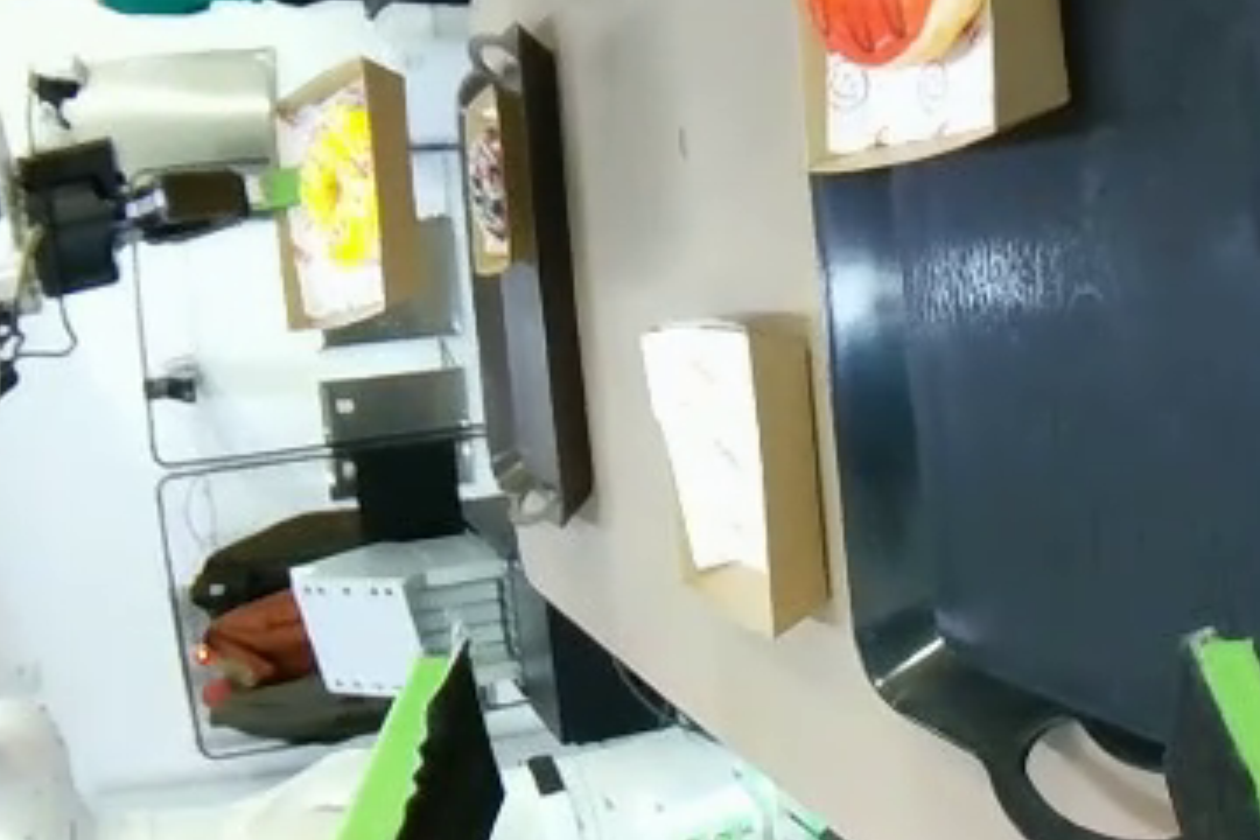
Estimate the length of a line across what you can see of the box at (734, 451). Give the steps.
True size ≈ 15.0 cm
Edge pixels: (724, 324), (750, 627)
Size in pixels = sqrt((750 - 724)^2 + (627 - 324)^2) = 304 px
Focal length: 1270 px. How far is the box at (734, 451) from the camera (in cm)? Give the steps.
Distance = focal length * true size / size in pixels = 1270 * 15.0 / 304 = 62.7 cm
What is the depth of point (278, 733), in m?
3.900
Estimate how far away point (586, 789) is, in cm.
104.7
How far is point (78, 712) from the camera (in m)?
3.788
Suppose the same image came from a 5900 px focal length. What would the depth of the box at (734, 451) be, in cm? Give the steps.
Distance = focal length * true size / size in pixels = 5900 * 15.0 / 304 = 291.1 cm
